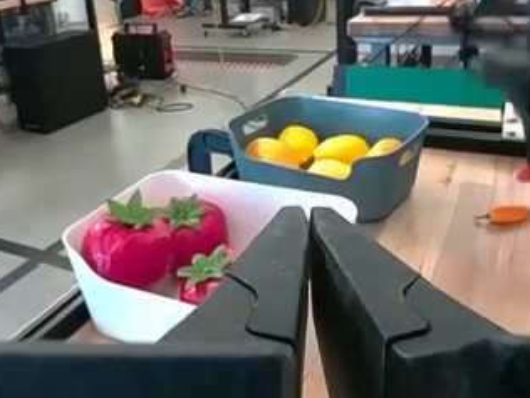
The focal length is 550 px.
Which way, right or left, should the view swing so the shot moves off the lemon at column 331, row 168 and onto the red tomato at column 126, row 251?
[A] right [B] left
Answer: [B]
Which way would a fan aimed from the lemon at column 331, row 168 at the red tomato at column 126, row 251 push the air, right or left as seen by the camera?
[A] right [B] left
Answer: [B]
